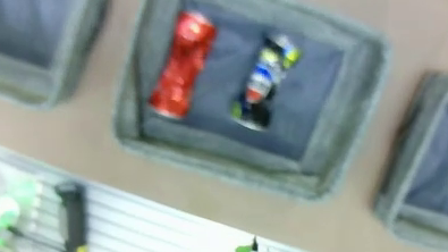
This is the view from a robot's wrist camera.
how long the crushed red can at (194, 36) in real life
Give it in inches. Around 4.9 in.
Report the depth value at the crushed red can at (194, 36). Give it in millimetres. Around 457 mm.
